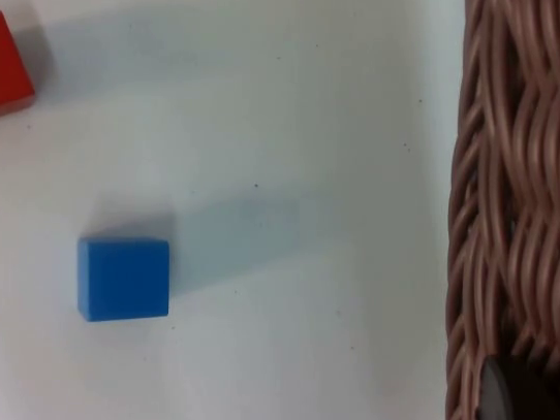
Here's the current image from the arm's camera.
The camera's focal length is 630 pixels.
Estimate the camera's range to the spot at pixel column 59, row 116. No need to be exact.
25 cm.

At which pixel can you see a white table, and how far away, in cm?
column 300, row 122, 29 cm

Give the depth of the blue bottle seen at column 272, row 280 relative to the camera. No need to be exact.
Blue bottle not visible.

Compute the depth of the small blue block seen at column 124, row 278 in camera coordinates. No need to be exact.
23 cm.

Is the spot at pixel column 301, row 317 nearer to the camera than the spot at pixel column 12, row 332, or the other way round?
The spot at pixel column 12, row 332.

